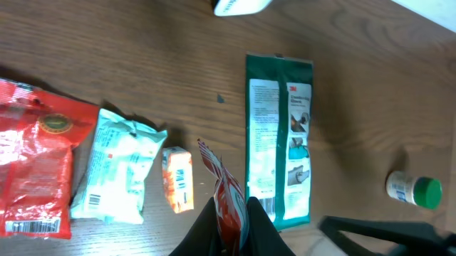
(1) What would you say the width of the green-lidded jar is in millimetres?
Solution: 61 millimetres
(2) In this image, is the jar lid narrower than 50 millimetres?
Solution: No
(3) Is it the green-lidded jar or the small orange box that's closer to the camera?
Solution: The small orange box
